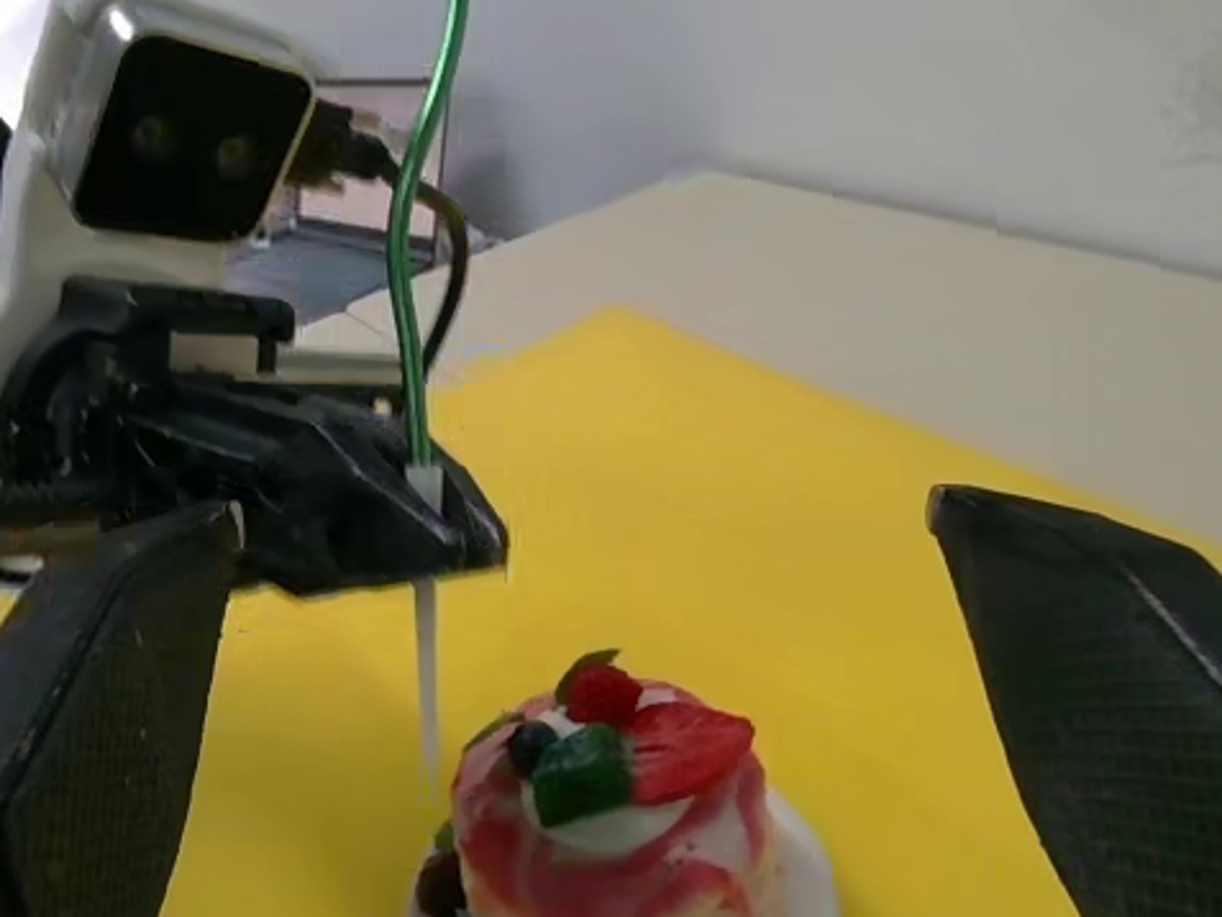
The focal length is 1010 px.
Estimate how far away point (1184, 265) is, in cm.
61.3
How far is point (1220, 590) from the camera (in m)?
0.07
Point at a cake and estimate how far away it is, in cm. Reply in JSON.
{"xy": [616, 836], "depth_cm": 23.5}
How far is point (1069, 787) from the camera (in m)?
0.08
